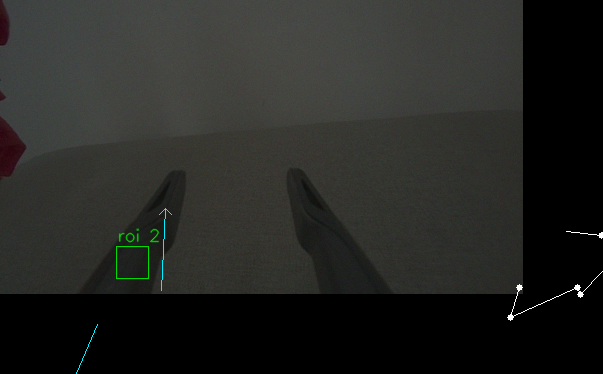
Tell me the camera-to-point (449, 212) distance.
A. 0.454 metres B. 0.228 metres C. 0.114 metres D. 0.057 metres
B
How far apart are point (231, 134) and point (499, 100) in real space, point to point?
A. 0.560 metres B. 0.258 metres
A
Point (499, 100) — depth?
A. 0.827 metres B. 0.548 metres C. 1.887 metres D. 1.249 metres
B
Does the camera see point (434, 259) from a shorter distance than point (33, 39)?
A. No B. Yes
B
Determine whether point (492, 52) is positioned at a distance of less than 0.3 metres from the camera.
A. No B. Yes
A
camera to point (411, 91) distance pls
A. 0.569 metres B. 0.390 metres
A
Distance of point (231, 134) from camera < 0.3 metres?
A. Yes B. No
B
